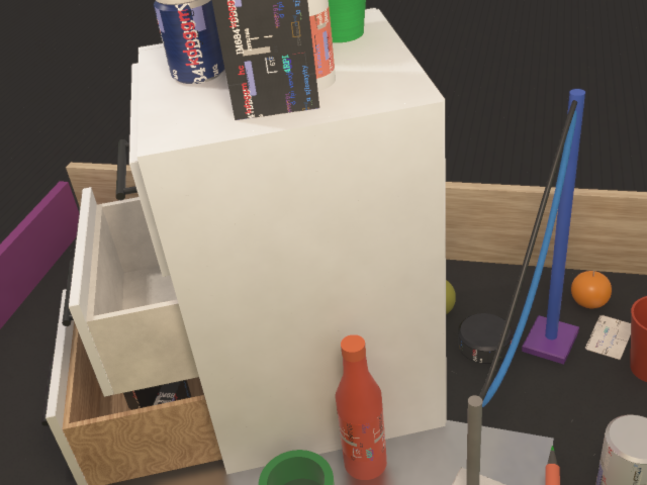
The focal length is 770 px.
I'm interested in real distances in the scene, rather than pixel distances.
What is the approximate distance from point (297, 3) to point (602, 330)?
77.3cm

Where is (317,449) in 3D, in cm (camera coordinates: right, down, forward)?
(-0.8, 29.2, 108.3)

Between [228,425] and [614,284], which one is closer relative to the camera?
[228,425]

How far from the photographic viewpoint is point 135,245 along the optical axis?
1146 millimetres

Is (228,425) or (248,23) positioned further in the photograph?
(228,425)

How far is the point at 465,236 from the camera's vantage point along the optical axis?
4.689 ft

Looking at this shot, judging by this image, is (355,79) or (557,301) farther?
(557,301)

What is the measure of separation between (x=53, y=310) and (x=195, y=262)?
26.14 inches

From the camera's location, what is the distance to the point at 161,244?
2.801 feet

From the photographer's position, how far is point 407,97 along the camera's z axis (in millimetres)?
814

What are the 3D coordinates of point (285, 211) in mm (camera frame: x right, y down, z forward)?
(-41, -34, 840)

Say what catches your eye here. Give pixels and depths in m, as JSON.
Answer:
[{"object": "bottle", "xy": [360, 413], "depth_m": 0.965}, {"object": "card", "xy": [609, 336], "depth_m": 1.217}, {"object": "can", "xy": [482, 337], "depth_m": 1.195}]

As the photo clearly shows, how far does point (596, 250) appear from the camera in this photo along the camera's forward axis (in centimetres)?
137.5

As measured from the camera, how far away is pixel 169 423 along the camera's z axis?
1.024 metres

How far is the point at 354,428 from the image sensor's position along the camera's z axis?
3.230 feet

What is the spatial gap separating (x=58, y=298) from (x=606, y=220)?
3.291ft

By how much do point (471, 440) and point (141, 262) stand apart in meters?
0.558

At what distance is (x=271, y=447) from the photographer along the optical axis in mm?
1062
